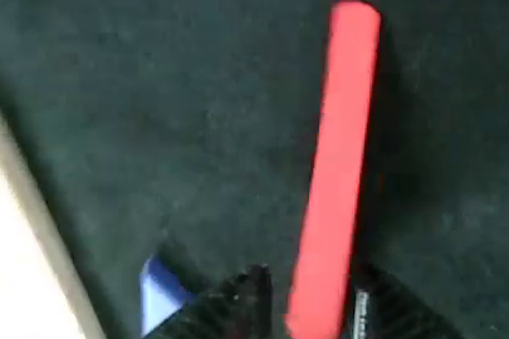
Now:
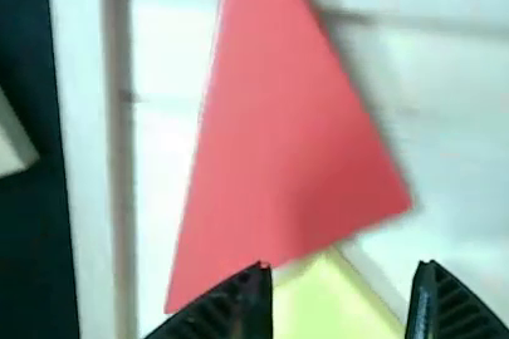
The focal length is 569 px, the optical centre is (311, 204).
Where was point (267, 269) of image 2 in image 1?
on the gripper
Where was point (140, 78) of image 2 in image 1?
out of view
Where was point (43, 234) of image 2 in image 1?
out of view
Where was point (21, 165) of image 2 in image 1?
out of view
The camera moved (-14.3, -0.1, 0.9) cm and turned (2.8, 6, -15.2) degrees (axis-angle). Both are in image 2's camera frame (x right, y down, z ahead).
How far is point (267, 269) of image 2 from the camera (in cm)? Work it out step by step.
Match in image 1: it moves with the camera, so can't triangulate
Estimated depth ≈ 12.2 cm
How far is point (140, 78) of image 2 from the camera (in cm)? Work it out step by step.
Match in image 1: out of view, so can't triangulate
Estimated depth ≈ 12.4 cm
